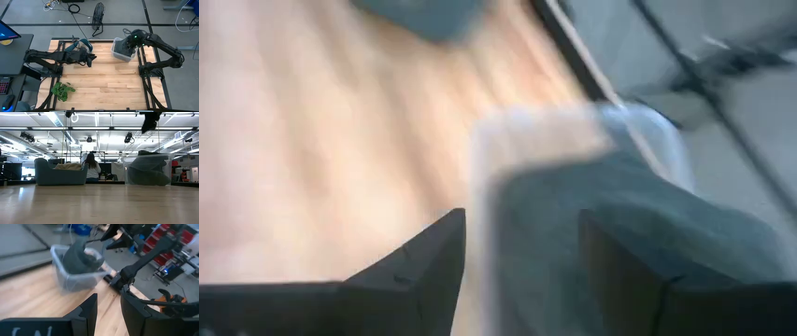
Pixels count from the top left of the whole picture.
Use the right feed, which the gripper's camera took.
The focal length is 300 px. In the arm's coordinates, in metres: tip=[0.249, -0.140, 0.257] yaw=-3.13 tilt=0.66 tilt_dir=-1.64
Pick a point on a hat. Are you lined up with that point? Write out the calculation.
Hat: pixel (620, 232)
Where the gripper would land, going straight down: (489, 250)
Error right in the picture ≈ 0.023 m
Error up in the picture ≈ -0.006 m, after correcting for the viewing angle (in raw pixels, the point is above the landing spot)
Picture right, in the arm's axes = (cos(yaw), sin(yaw)) = (cos(-3.13), sin(-3.13)) = (-1.000, -0.012)
Picture up, in the arm's axes = (-sin(yaw), cos(yaw)) = (0.012, -1.000)
Move = error right × picture right + error up × picture up = 0.023 × (-1.000, -0.012) + (-0.006) × (0.012, -1.000) = (-0.023, 0.006) m
Target = tip + move = (0.249, -0.140) + (-0.023, 0.006) = (0.226, -0.134) m
Distance to move = √((-0.023)² + 0.006²) = 0.024 m
Lined up (within 0.02 m)? 0.024 ≥ 0.02, so no
